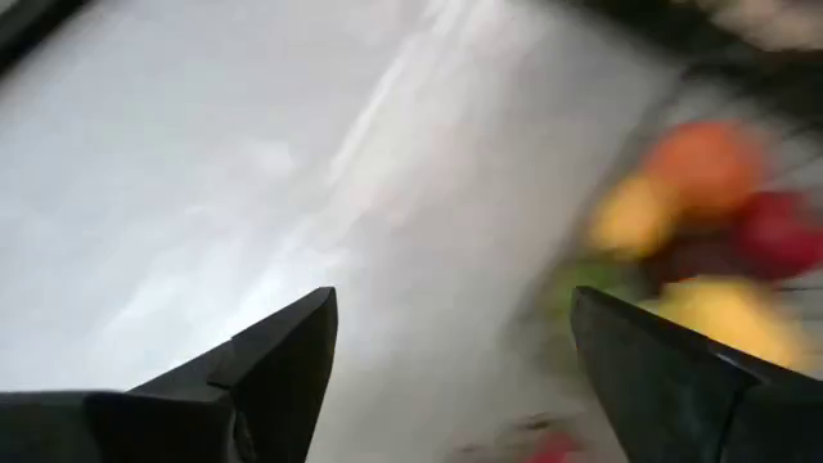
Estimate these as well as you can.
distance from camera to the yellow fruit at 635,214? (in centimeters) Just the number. 27.4
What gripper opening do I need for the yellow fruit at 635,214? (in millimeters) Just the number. 48
